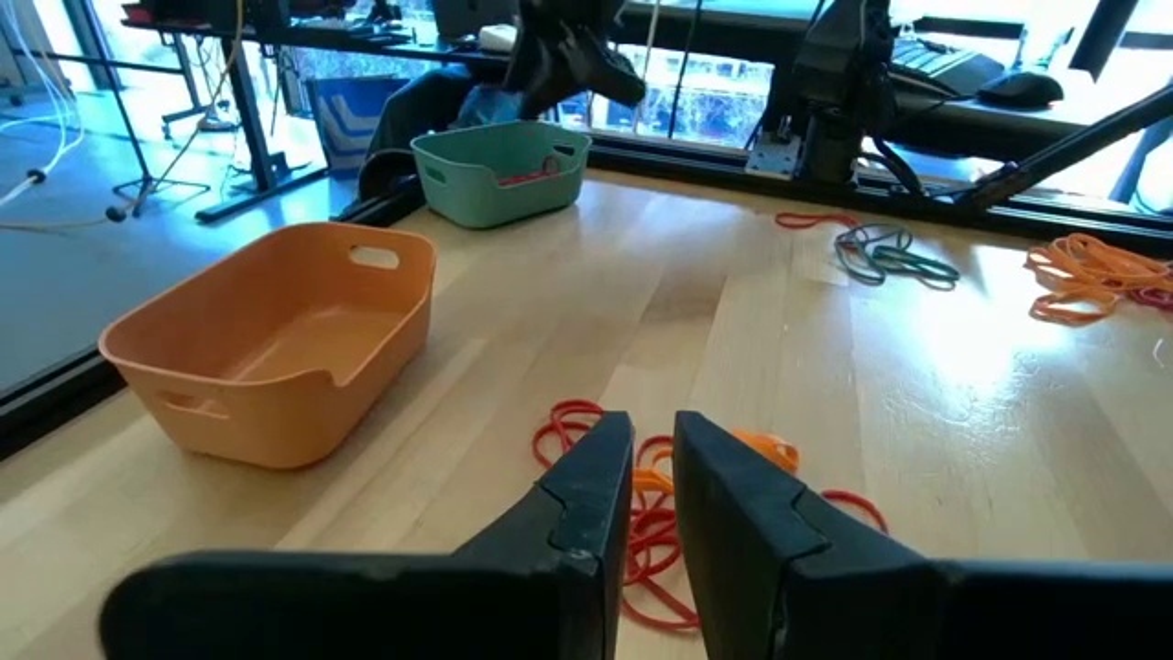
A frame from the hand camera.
Operator: Which way across the photo must the teal basket at column 466, row 180 be dragged so that it reaches the orange plastic tub at column 259, row 356? Select right or left.
A) left B) right
Robot: A
Operator: Which direction in the image, down or up, should the orange plastic tub at column 259, row 356 be moved toward the teal basket at column 466, row 180?
A) up B) down
Robot: A
Operator: Looking at this image, is the orange plastic tub at column 259, row 356 too wide for a gripper whose fingers open to 22 cm?
A) No B) Yes
Robot: A
